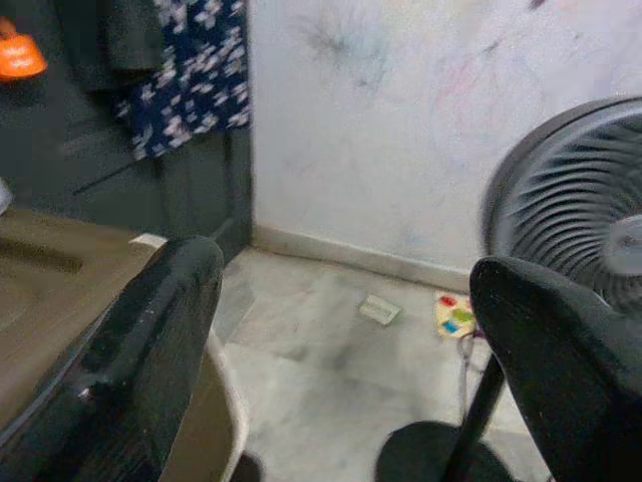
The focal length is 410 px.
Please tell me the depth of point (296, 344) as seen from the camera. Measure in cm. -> 108.4
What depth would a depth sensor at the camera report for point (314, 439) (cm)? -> 88.1
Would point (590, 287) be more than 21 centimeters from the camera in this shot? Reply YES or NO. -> YES.
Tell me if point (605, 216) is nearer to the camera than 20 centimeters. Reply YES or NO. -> NO.
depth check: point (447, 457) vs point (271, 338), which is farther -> point (271, 338)
